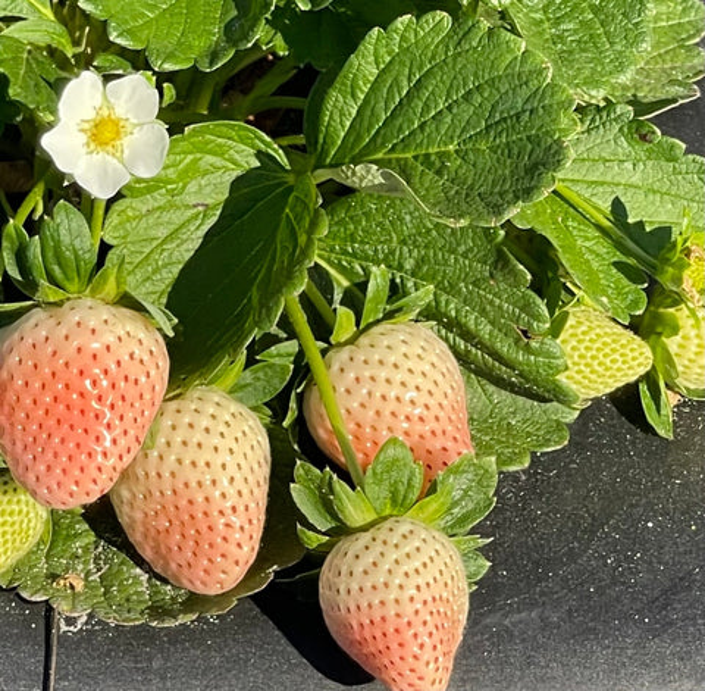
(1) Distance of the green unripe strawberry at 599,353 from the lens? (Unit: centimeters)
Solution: about 46.6 cm
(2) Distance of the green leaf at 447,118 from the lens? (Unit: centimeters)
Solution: about 42.1 cm
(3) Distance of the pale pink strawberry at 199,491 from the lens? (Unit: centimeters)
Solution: about 41.5 cm
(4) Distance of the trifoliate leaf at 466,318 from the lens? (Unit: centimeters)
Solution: about 44.5 cm
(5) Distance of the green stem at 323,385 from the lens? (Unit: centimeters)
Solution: about 42.1 cm
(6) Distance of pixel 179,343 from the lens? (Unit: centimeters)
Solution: about 42.4 cm
